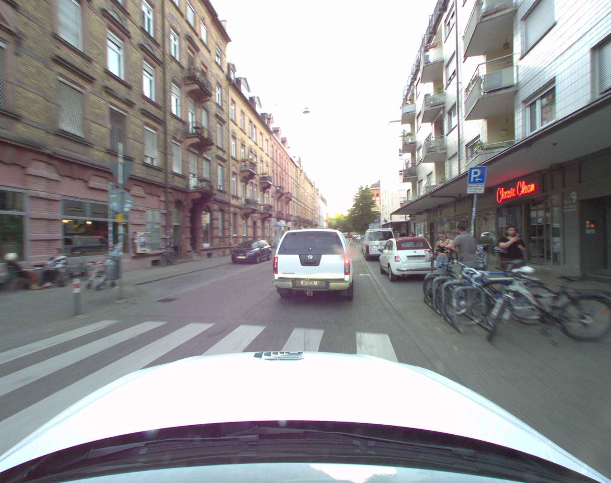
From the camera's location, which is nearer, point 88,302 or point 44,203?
point 88,302

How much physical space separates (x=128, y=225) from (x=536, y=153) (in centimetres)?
1542

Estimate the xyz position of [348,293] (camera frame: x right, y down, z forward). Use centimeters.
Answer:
(95, 118, 716)

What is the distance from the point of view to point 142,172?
1437cm

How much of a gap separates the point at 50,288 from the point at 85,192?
4.39m

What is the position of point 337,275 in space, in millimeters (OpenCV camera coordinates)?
(645, 709, 6592)

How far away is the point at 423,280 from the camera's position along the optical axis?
22.8 feet

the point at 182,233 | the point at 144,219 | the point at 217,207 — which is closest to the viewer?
the point at 144,219

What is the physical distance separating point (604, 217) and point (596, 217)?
156 mm

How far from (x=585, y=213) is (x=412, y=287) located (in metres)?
5.12

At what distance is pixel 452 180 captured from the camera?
1331 centimetres

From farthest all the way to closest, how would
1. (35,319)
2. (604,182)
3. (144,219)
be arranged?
1. (144,219)
2. (604,182)
3. (35,319)

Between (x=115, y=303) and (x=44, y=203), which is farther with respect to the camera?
(x=44, y=203)

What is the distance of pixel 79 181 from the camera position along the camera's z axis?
10.8 metres

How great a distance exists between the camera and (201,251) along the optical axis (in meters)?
20.1

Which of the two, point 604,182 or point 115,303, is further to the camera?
point 604,182

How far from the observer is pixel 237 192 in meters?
27.7

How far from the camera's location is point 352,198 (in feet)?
221

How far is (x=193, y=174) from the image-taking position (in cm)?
1993

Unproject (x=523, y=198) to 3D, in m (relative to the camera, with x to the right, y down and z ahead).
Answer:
(7.90, -1.59, 11.98)

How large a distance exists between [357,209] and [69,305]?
64.0m

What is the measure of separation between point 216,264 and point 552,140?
14500mm

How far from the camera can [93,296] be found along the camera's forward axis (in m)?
7.83
